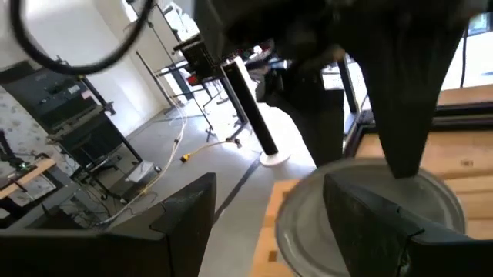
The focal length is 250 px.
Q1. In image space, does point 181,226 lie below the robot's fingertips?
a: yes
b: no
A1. a

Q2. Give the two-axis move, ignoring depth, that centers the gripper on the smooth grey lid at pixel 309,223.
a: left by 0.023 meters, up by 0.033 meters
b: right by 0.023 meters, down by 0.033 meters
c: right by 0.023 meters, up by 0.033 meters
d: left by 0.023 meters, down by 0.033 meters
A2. b

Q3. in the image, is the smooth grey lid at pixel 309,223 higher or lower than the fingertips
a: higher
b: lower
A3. b

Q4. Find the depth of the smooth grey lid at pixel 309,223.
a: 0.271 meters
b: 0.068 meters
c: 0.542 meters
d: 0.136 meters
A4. d

